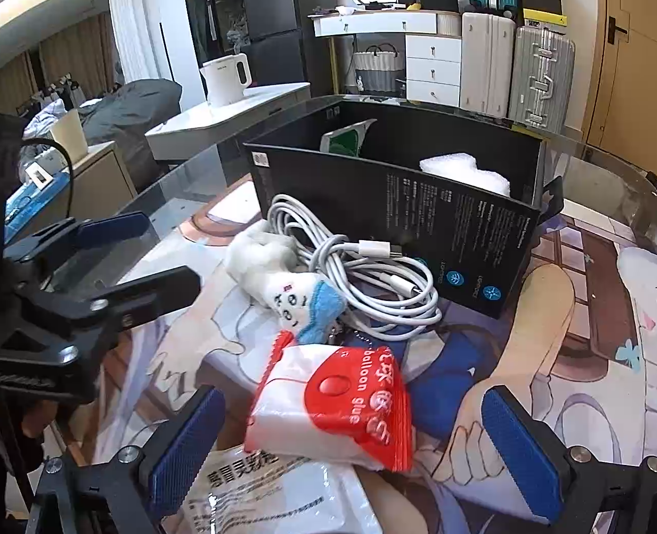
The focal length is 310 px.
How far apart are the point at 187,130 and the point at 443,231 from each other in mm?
1157

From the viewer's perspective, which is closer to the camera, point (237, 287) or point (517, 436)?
point (517, 436)

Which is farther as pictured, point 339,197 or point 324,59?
point 324,59

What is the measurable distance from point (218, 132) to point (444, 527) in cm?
114.6

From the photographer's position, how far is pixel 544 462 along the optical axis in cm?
5.3

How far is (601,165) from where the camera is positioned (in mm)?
362

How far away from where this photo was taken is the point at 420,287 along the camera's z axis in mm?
157

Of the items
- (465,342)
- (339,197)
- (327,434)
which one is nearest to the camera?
(327,434)

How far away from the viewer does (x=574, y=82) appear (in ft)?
4.409

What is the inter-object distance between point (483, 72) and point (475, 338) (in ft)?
6.191

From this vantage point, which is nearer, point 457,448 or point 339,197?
point 457,448

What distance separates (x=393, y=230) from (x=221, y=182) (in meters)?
0.247

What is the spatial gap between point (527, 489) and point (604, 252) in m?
0.234

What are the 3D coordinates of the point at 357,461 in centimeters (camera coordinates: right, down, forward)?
(1.0, 6.9, 9.6)

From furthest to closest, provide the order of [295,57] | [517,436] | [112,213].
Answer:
[295,57], [112,213], [517,436]

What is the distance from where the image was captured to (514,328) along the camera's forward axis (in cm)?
15.1

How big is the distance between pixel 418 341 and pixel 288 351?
6.8cm

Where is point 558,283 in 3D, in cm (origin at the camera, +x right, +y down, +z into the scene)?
(15.6, 0.7, 17.0)

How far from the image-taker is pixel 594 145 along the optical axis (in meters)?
1.511

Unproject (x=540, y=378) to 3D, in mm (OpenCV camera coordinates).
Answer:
(109, 55, 126)

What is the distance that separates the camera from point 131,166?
139.1cm

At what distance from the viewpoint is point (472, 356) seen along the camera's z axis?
0.470ft

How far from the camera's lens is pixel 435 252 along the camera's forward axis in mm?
157
